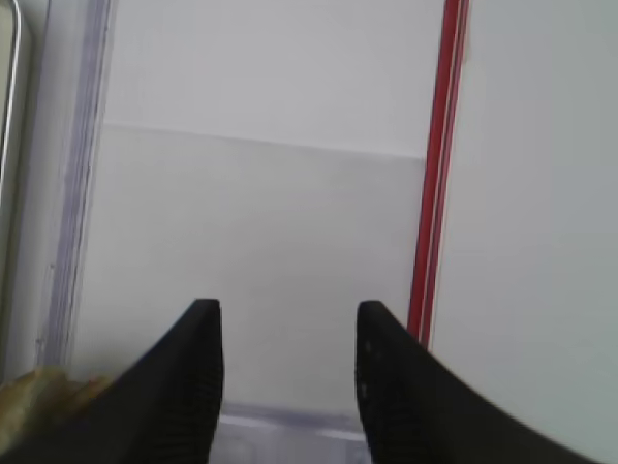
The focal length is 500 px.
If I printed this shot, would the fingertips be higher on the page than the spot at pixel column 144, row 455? yes
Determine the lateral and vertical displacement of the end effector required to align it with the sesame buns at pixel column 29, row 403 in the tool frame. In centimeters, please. left 8.3, down 5.2
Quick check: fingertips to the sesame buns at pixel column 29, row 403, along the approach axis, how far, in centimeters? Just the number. 2.3
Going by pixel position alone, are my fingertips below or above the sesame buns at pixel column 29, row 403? above
